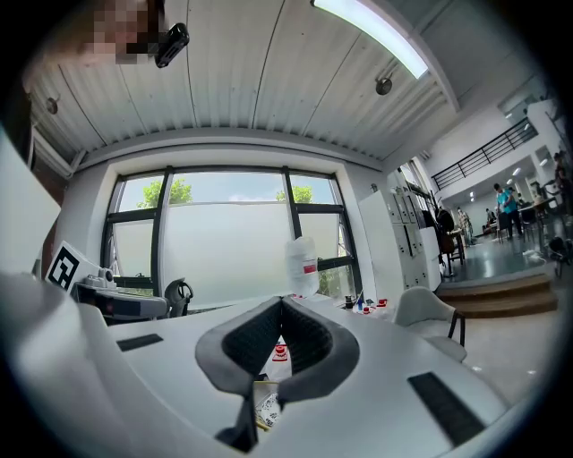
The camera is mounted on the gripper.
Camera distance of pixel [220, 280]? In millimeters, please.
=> 1379 mm.
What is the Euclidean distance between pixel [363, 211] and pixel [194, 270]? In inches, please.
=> 88.9 in.
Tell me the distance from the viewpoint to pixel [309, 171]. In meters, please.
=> 2.116 m.
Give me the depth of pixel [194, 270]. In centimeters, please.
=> 131.5 cm.
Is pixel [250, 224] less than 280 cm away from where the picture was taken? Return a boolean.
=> True
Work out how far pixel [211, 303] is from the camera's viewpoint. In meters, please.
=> 1.284 m.
